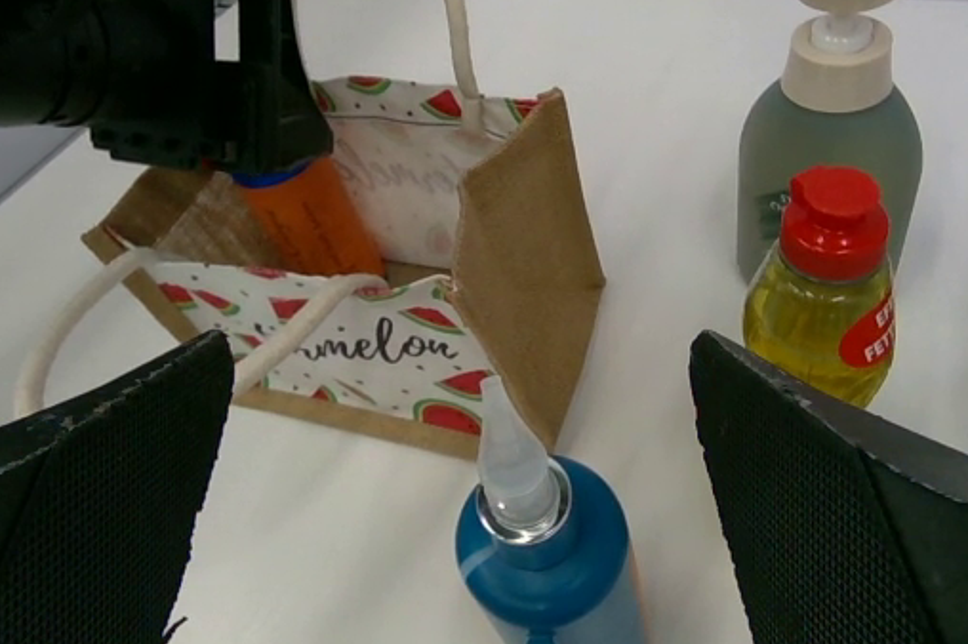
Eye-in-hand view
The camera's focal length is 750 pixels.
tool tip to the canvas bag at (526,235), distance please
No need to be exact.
237 millimeters
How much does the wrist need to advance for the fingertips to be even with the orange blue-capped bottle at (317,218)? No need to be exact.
208 millimeters
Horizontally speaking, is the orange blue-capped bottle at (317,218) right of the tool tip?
no
